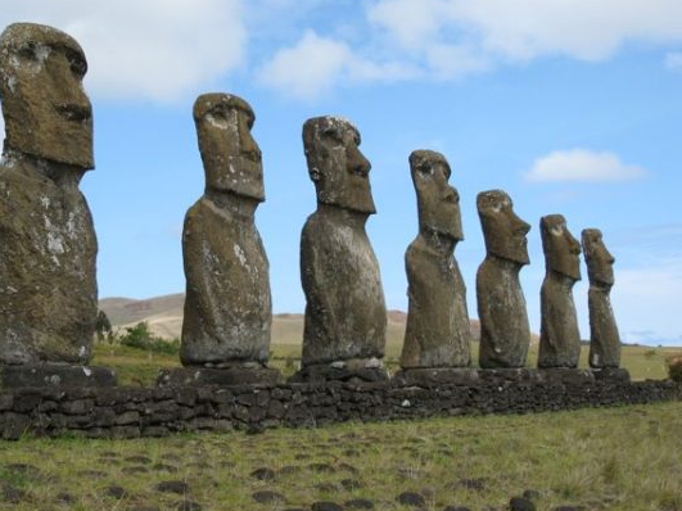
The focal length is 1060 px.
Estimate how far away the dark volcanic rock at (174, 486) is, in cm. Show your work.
Opposite edges: (157, 485), (188, 489)
Physical size ~ 22.5 cm
Apparent size = sqrt((188 - 157)**2 + (489 - 485)**2) = 31 px
Depth = focal length * physical size / apparent size = 1060 * 22.5 / 31 = 769.4 cm
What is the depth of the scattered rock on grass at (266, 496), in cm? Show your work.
Opposite edges: (252, 497), (283, 497)
Physical size ~ 22.1 cm
Apparent size = 283 - 252 = 31 px
Depth = focal length * physical size / apparent size = 1060 * 22.1 / 31 = 755.7 cm
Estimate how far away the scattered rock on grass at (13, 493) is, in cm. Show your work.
Opposite edges: (2, 494), (26, 494)
Physical size ~ 15.7 cm
Apparent size = 26 - 2 = 24 px
Depth = focal length * physical size / apparent size = 1060 * 15.7 / 24 = 693.4 cm
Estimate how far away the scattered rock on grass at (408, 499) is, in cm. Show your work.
Opposite edges: (396, 498), (424, 501)
Physical size ~ 20.1 cm
Apparent size = sqrt((424 - 396)**2 + (501 - 498)**2) = 28 px
Depth = focal length * physical size / apparent size = 1060 * 20.1 / 28 = 760.9 cm
